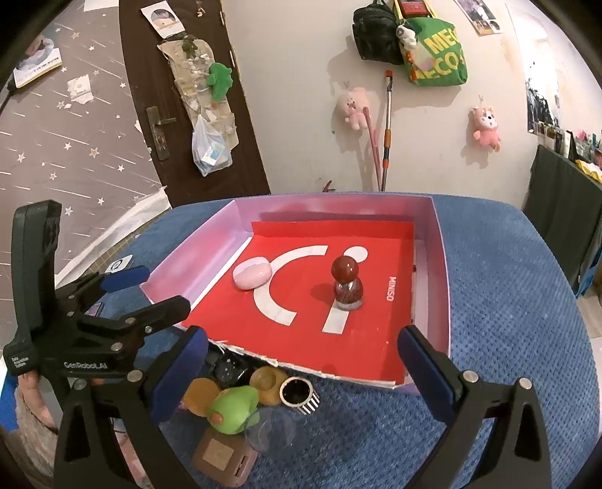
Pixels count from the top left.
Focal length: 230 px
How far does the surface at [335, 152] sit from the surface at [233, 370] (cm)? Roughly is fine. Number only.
136
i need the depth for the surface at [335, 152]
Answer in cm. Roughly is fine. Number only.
128
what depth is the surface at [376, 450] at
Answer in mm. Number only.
121
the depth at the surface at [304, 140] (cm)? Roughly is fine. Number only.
130
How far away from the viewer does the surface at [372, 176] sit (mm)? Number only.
1298
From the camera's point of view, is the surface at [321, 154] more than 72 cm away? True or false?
True.
